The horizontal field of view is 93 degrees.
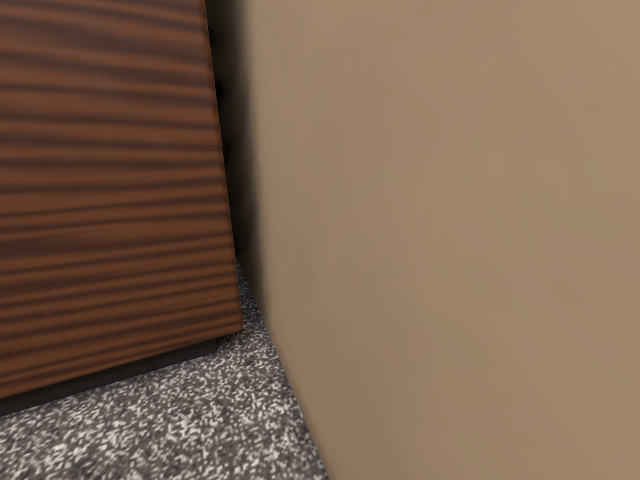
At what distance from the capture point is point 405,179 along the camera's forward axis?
162 mm

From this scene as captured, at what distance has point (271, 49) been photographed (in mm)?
316

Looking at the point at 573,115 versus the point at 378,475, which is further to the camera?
the point at 378,475

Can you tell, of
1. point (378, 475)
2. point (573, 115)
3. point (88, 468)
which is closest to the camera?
point (573, 115)

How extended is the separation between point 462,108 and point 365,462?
298 mm

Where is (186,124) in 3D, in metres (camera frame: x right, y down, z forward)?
(-0.163, -0.141, 0.374)

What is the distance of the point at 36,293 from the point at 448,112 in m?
0.499

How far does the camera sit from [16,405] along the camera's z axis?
1.502 feet

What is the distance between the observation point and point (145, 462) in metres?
0.409

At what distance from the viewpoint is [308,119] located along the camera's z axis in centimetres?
26.2

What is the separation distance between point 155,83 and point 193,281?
0.270 meters

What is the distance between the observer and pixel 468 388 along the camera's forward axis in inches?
5.78

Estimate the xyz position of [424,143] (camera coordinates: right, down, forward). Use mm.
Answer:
(50, -46, 145)

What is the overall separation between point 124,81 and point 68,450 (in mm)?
486

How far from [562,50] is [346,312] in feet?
0.694

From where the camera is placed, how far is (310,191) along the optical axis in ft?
0.938

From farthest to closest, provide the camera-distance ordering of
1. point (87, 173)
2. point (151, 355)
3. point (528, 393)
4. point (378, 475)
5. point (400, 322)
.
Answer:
1. point (151, 355)
2. point (87, 173)
3. point (378, 475)
4. point (400, 322)
5. point (528, 393)

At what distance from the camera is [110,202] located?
377mm

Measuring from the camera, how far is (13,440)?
1.408 ft

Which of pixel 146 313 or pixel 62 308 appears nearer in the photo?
pixel 62 308

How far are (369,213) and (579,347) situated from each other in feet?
0.409

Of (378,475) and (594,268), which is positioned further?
(378,475)

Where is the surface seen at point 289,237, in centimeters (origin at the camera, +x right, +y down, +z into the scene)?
(-3.7, -0.3, 37.3)
